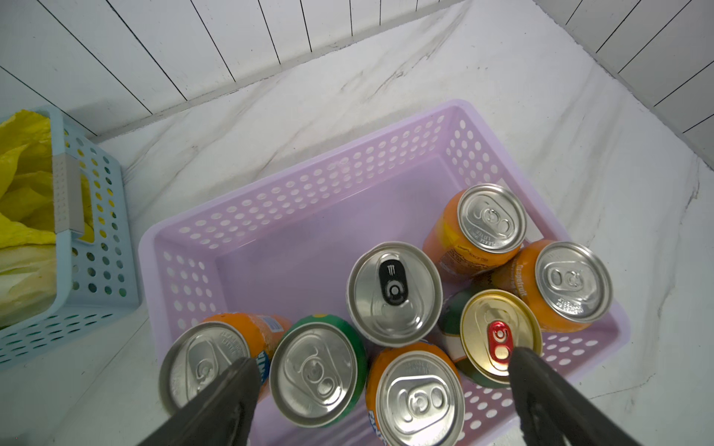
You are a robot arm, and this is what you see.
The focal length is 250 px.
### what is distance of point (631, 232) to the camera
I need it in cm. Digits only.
31.0

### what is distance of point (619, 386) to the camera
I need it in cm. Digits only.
25.8

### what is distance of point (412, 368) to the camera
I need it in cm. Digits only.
15.3

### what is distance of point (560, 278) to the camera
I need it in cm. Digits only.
17.5

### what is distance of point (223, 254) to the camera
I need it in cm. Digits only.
28.0

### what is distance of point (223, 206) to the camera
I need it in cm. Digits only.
23.0

